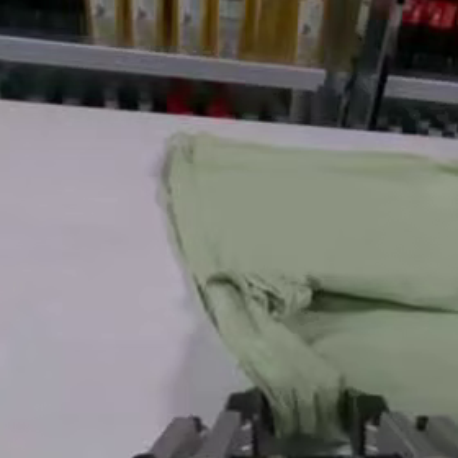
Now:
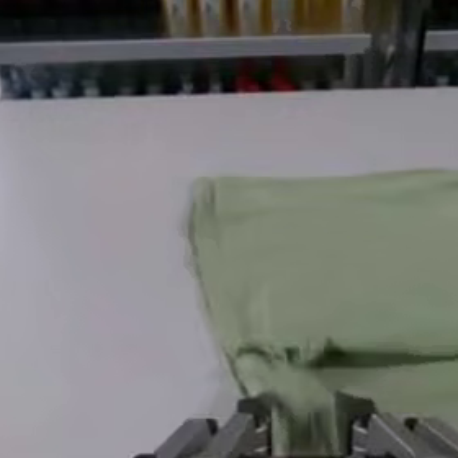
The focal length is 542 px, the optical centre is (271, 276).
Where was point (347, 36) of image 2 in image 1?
[299, 70]
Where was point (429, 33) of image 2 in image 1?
[390, 78]
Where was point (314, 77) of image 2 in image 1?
[258, 110]
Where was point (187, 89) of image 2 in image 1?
[111, 105]
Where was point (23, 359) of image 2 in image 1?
out of view
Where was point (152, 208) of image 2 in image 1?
out of view
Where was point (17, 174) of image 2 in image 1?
out of view
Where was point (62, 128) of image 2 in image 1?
out of view
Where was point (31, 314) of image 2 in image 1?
out of view
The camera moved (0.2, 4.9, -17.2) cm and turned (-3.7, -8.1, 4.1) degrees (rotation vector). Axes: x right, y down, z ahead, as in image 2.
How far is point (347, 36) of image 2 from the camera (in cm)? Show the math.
Same point in image 1: (299, 70)
Lens distortion: small
Corrected for the turn = (299, 70) rotated by (3.7, 8.1, -4.1) degrees = (362, 21)
Shift in x = 362 − 347 = 15 px
Pixels from centre = 362 − 271 = 91 px
Depth = (focal length × move right − pixels from centre × move ahead) / shift = (542 × 0.2 − 91 × (-17.2)) / 15 = (108.4 − (-1565.2)) / 15 = 1673.6 / 15 = 111.6 cm
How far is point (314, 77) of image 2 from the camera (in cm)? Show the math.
Same point in image 1: (258, 110)
Lens distortion: small
Corrected for the turn = (258, 110) rotated by (3.7, 8.1, -4.1) degrees = (322, 69)
Shift in x = 322 − 314 = 8 px, too small to triangulate
Depth ≈ 133.9 cm
